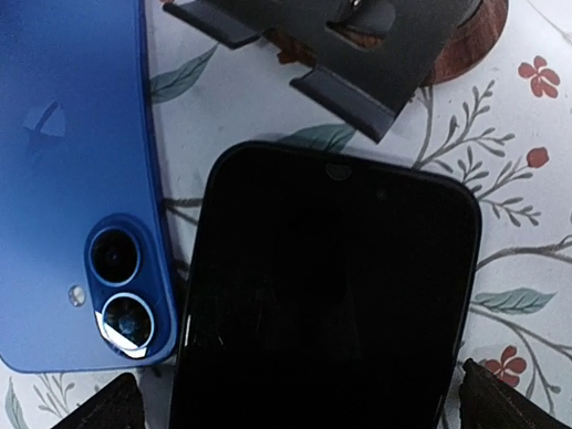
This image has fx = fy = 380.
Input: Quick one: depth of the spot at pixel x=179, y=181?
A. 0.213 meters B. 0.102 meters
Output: B.
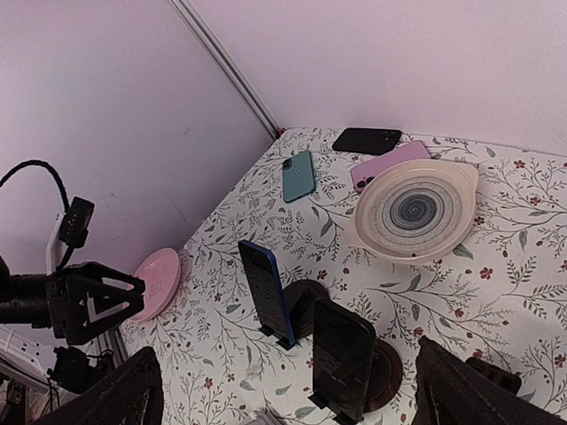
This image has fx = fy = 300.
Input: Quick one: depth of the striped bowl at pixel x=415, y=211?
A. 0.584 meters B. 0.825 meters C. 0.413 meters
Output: C.
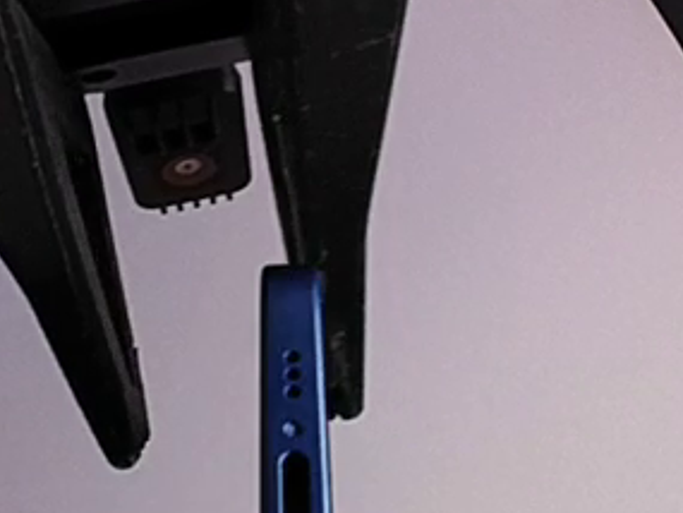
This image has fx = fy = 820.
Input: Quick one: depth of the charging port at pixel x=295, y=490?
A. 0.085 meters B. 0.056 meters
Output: A.
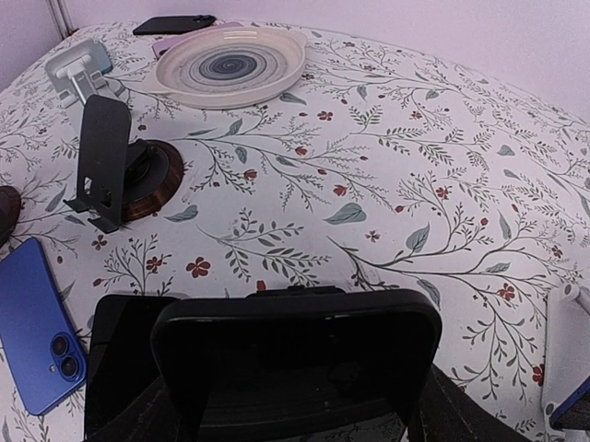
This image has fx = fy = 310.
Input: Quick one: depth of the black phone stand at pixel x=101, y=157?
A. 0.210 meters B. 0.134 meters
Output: A.
